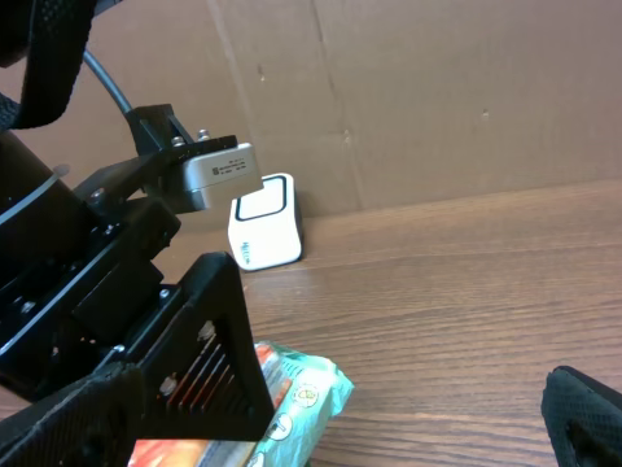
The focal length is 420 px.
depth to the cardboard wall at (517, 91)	50.7 cm
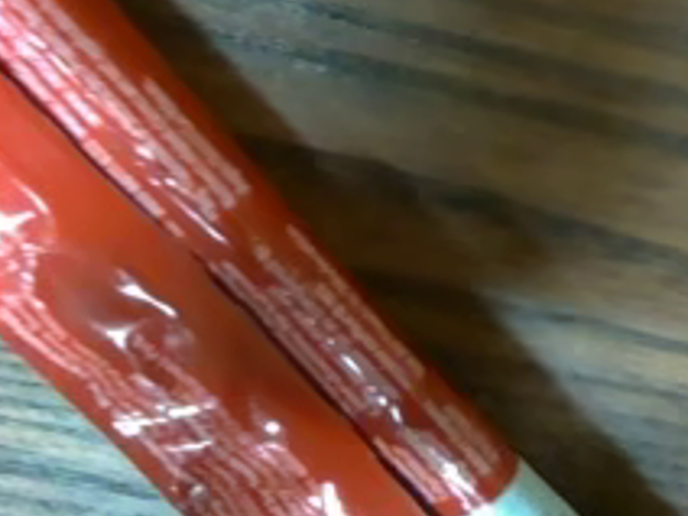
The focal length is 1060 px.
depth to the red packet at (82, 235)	8.7 cm
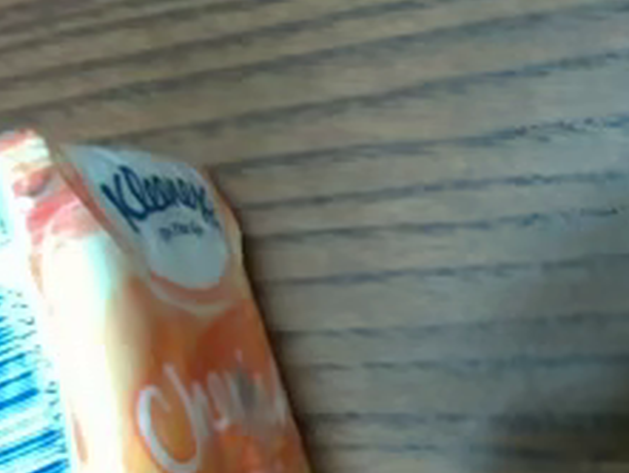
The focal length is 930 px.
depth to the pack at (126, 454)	11.0 cm
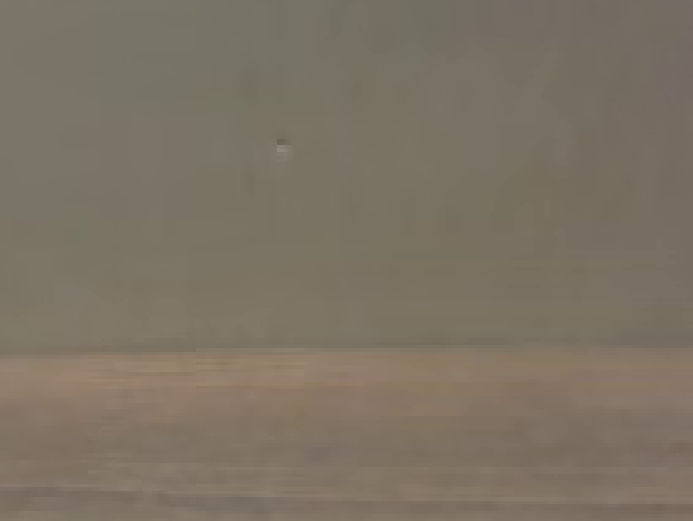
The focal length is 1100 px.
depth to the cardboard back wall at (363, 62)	57.9 cm
